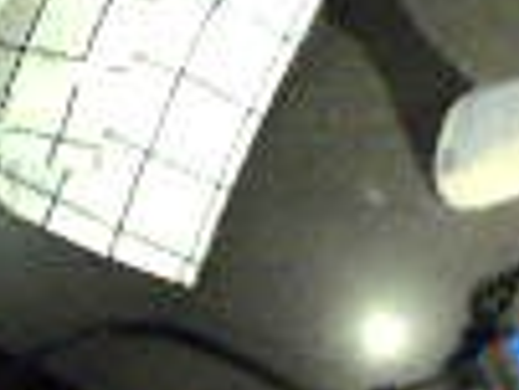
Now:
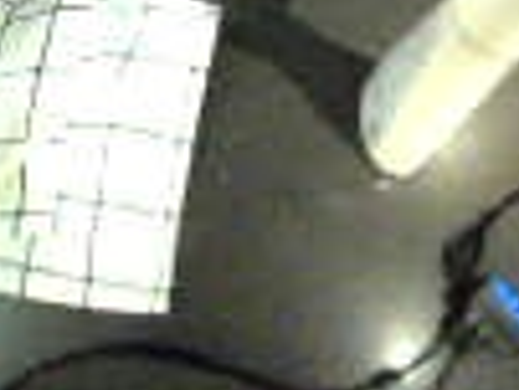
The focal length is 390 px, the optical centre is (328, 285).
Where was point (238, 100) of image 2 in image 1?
[321, 81]
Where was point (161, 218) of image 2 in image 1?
[209, 186]
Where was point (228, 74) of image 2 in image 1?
[318, 50]
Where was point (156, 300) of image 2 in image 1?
[185, 269]
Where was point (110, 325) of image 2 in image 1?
[130, 282]
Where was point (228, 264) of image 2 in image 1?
[267, 250]
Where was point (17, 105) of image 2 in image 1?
[84, 18]
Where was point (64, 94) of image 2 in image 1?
[138, 21]
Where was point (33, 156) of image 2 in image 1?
[88, 80]
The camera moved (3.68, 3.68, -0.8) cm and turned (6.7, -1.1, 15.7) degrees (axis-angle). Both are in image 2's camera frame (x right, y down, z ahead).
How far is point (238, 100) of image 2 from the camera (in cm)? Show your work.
Match in image 1: (321, 81)
Lens distortion: too large to triangulate
Estimated depth ≈ 29.3 cm
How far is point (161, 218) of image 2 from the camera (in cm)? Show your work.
Match in image 1: (209, 186)
Lens distortion: too large to triangulate
Estimated depth ≈ 27.7 cm
